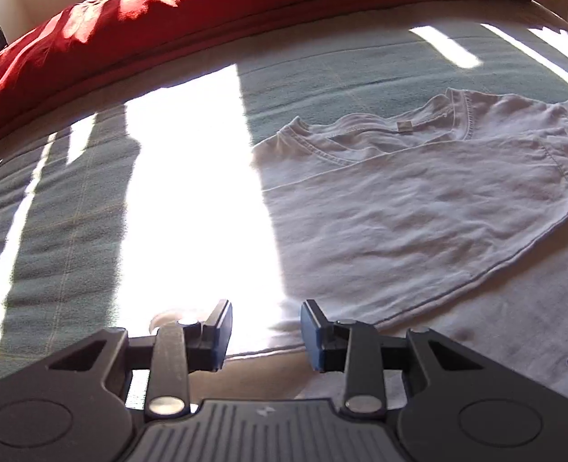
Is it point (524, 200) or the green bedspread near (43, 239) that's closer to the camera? Point (524, 200)
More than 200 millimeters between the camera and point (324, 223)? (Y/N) Y
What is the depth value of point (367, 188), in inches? About 9.9 inches
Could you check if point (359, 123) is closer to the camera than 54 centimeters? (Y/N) Y
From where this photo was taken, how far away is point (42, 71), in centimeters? About 46.6 centimeters
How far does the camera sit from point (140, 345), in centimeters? About 9.3 centimeters
